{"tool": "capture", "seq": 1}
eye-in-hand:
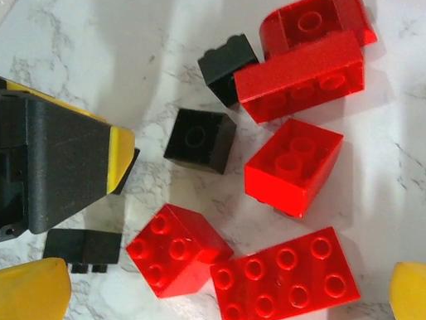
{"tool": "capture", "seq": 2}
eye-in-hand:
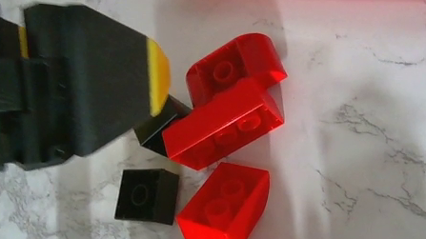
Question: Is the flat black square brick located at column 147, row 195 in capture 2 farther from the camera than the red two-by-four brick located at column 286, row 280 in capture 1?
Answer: yes

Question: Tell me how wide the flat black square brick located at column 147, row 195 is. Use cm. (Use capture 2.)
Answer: ~3.7cm

